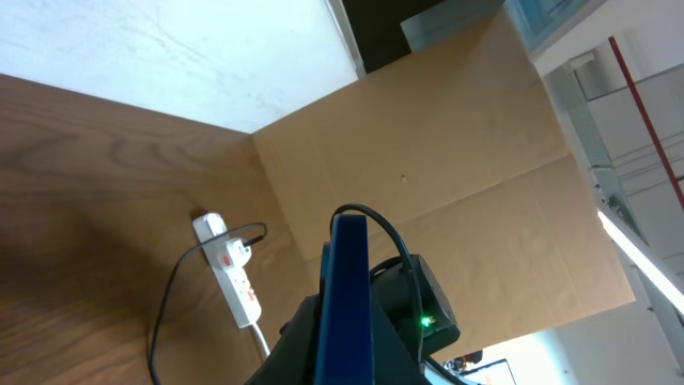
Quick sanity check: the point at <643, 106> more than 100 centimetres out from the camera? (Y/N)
Y
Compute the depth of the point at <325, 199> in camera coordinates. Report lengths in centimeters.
98.1
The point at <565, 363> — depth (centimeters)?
283.4
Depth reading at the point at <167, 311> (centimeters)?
46.7
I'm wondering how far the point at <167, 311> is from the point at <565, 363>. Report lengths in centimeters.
337.8
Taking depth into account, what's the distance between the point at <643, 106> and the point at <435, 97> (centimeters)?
240.1
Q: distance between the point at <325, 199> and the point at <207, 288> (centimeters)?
46.9
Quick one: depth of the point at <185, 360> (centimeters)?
46.2
